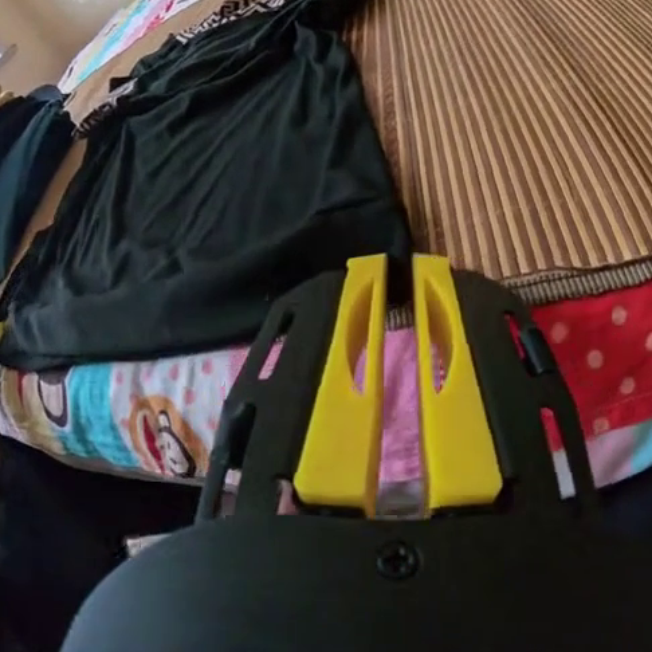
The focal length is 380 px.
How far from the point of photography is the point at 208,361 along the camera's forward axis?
271mm

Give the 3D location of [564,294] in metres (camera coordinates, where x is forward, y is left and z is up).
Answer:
(0.178, -0.129, 0.014)

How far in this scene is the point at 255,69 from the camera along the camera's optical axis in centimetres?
38.2

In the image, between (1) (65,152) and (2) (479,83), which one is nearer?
(2) (479,83)

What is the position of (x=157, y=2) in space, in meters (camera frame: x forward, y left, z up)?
(1.130, 0.778, 1.278)

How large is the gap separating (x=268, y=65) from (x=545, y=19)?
1.066ft

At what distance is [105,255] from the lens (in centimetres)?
37.2

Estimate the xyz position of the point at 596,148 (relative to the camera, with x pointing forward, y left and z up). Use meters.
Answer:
(0.195, -0.184, 0.120)

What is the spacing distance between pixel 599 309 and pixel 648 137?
0.15 m

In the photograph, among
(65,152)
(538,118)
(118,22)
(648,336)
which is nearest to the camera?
(648,336)

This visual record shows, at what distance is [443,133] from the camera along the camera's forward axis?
0.849 ft

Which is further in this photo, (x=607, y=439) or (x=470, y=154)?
(x=470, y=154)

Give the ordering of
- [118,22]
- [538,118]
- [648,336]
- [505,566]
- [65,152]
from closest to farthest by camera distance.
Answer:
[505,566]
[648,336]
[538,118]
[65,152]
[118,22]

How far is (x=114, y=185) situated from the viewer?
16.13 inches

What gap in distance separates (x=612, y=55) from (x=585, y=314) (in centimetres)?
27.0

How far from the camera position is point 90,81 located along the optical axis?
3.064ft

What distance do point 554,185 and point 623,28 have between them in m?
0.25

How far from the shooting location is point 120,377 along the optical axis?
0.31 metres

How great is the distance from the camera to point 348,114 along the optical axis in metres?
0.29

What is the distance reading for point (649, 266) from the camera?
15.7cm

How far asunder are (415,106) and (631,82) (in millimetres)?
197

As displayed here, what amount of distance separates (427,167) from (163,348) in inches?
9.60
